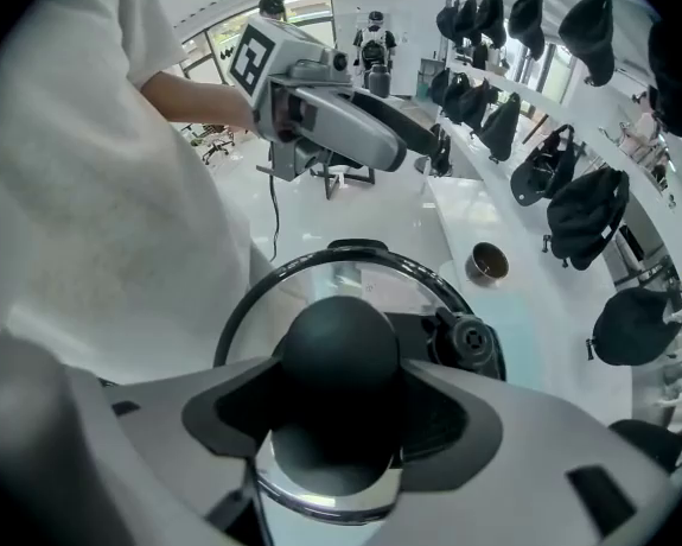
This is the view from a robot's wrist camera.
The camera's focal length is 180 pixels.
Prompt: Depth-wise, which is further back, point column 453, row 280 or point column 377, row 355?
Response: point column 453, row 280

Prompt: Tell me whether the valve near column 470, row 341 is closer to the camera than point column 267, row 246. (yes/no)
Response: Yes

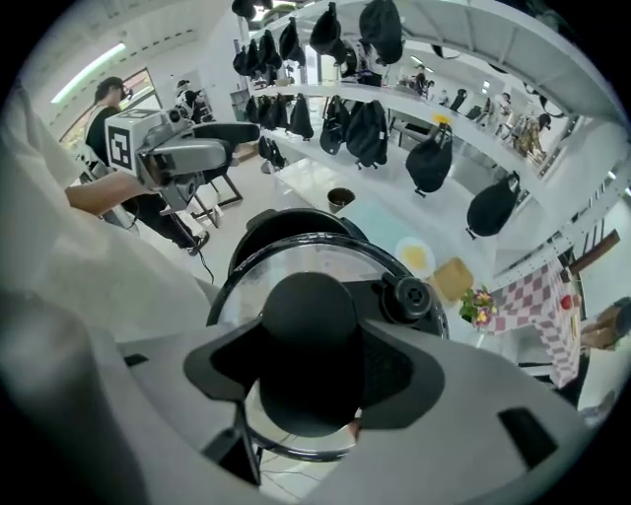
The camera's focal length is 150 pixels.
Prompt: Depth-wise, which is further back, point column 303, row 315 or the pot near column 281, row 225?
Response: pot near column 281, row 225

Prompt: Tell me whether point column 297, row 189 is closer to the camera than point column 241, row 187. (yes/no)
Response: Yes

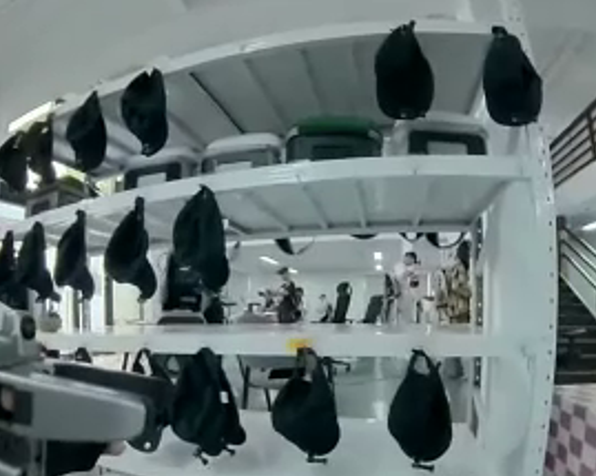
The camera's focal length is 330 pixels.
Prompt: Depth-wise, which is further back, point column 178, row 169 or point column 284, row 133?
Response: point column 284, row 133

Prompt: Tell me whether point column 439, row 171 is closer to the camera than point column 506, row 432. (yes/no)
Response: Yes

